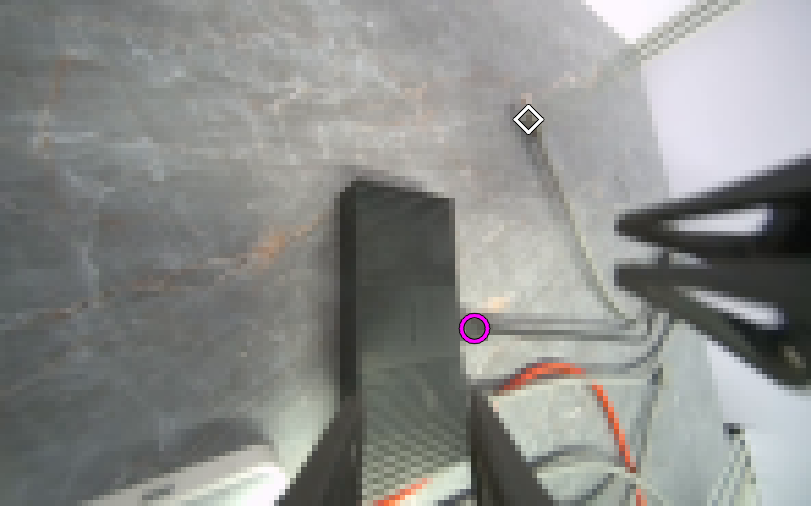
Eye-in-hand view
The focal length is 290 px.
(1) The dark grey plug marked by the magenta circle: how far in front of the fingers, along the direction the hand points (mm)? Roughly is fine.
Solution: 84
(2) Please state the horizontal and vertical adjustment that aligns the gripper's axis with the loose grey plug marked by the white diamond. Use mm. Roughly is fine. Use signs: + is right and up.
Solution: 121, 69
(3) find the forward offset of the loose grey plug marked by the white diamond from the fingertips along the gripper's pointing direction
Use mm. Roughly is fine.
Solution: 245
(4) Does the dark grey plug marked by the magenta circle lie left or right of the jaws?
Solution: right
